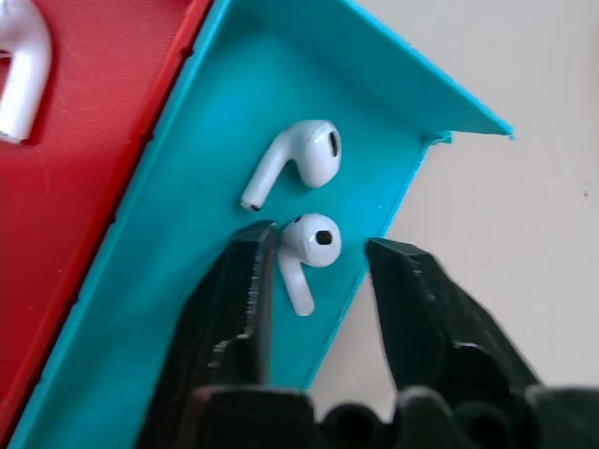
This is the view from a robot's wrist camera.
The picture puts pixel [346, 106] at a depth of 11.6 cm.
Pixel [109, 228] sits 8.4 cm from the camera.
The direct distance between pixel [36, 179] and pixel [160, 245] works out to 3.4 cm.
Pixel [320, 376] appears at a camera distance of 12.7 cm.
